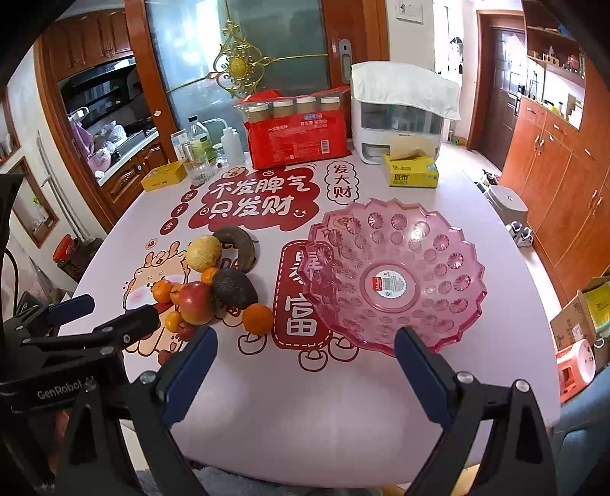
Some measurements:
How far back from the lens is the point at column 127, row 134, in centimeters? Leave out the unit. 138.0
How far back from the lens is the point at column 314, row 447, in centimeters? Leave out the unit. 21.8
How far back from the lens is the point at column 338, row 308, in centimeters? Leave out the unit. 30.0
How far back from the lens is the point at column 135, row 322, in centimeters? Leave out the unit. 10.9
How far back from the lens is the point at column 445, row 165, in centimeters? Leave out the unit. 59.8
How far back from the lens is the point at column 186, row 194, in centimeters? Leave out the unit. 62.8
